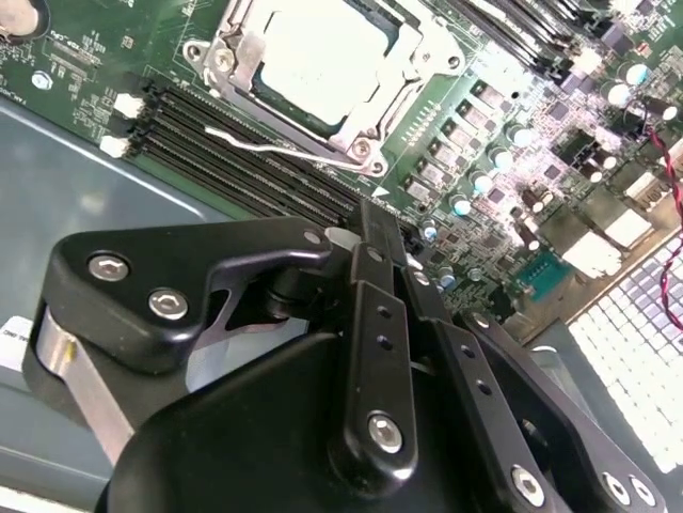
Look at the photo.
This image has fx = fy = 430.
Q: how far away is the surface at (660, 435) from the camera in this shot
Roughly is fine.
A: About 0.15 meters from the camera.
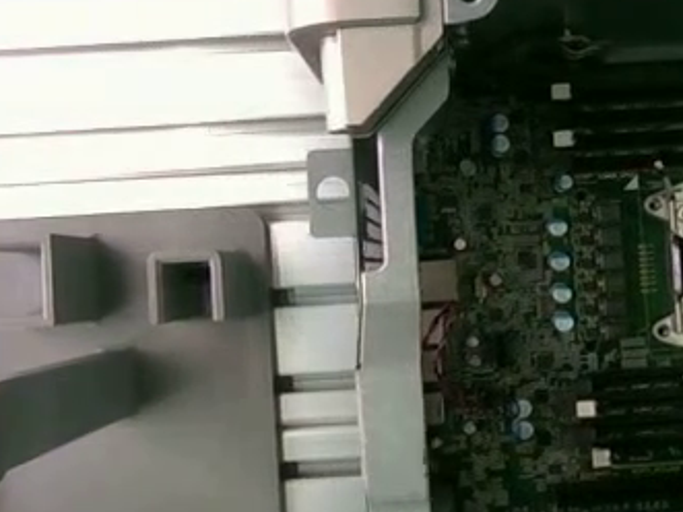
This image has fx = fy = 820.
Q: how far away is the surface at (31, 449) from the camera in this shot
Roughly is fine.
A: About 0.29 meters from the camera.
